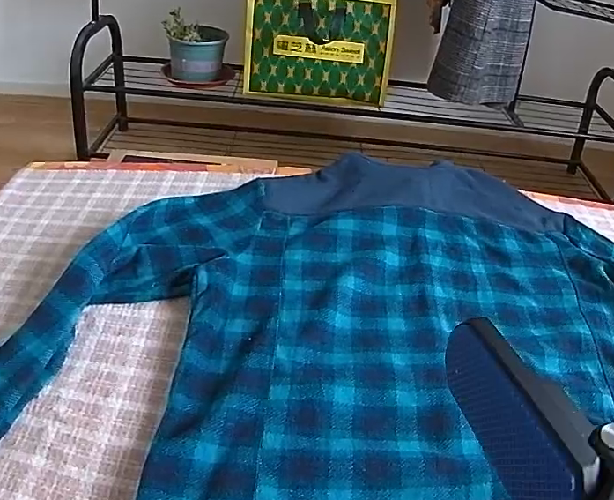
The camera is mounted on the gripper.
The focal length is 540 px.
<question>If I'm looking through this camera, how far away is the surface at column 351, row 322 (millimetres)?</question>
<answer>577 millimetres.</answer>
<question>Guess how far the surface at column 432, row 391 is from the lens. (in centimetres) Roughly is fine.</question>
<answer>50 centimetres.</answer>
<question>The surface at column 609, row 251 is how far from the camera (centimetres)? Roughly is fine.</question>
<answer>69 centimetres.</answer>
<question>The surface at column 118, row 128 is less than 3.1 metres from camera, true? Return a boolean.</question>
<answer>True</answer>
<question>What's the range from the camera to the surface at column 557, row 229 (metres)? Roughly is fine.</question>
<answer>0.73 metres.</answer>
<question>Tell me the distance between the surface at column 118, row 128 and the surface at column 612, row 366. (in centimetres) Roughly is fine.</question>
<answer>144 centimetres.</answer>
